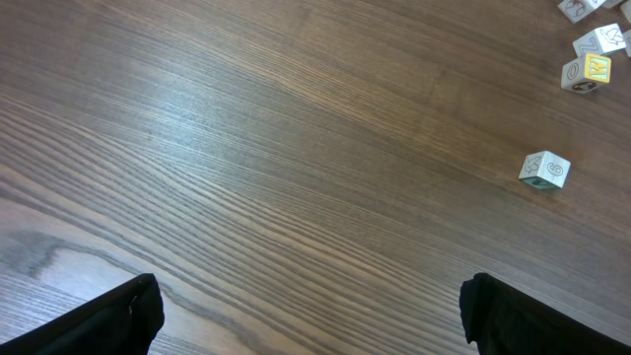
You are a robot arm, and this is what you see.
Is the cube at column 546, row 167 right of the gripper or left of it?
right
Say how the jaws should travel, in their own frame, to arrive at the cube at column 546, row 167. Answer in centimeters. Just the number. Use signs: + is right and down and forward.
[24, 6, 23]
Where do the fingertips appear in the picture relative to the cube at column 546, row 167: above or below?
below
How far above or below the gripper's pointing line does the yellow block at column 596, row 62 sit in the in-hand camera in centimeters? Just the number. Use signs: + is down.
-3
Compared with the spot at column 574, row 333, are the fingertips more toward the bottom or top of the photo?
top
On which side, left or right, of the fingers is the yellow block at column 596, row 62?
right
